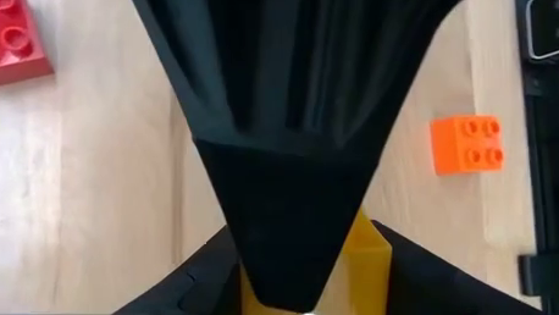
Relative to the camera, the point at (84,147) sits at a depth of 17.2 centimeters.
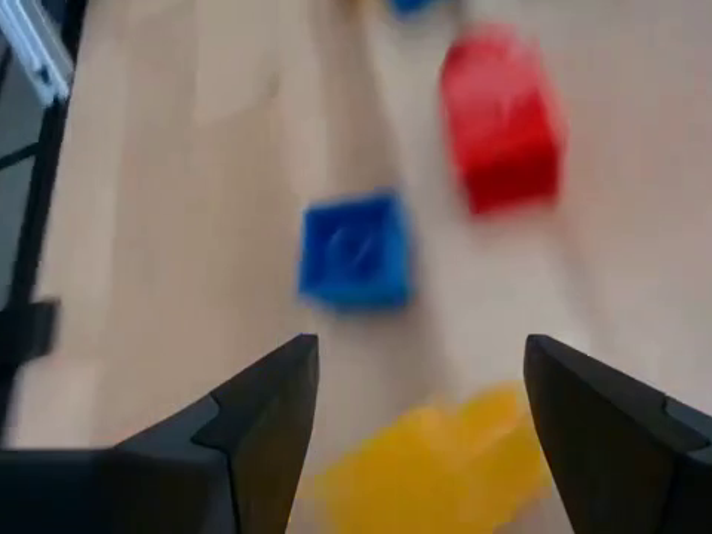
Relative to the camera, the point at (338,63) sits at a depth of 21.9 centimeters.
